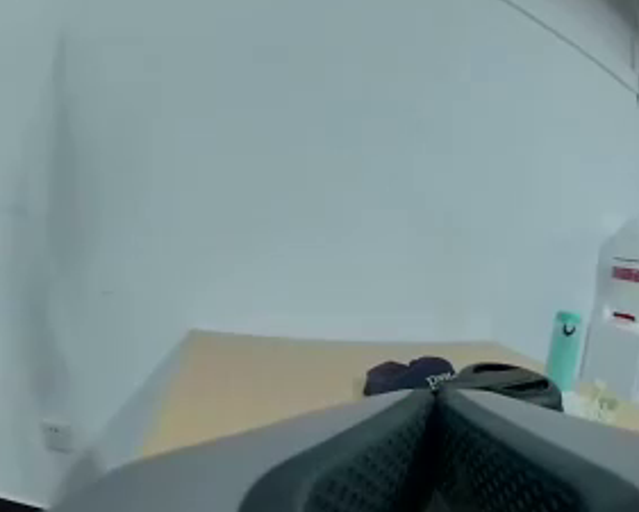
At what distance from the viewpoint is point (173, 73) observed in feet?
3.050

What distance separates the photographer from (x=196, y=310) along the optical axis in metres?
1.009

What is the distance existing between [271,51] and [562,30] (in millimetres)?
1420

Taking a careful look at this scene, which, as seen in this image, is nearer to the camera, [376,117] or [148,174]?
[148,174]

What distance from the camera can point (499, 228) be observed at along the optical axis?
1.191 metres

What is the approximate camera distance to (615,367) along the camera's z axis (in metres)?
1.188

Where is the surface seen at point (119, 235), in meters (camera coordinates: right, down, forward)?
(-0.549, -0.046, 0.948)

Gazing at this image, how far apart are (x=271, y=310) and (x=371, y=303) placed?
312 millimetres

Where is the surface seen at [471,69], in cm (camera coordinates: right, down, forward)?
(54.8, -72.5, 111.1)

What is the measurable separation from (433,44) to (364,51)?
28.0 centimetres

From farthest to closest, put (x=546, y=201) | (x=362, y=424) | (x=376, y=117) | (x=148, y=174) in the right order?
(x=546, y=201) > (x=376, y=117) > (x=148, y=174) > (x=362, y=424)

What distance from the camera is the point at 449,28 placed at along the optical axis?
1.078 meters

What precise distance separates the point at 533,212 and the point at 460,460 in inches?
56.00

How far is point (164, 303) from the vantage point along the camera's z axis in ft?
3.247

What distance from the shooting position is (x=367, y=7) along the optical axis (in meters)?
1.015

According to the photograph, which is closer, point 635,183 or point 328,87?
point 328,87

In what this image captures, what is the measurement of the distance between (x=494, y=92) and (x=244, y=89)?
93.2cm

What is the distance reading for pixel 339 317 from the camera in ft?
3.592

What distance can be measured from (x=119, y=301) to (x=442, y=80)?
4.088 ft

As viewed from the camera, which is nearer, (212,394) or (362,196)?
(212,394)

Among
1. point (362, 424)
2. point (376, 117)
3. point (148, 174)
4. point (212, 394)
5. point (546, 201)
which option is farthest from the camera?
point (546, 201)

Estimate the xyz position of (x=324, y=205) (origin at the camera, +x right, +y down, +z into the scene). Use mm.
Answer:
(11, -151, 1054)

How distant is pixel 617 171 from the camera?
1330 mm
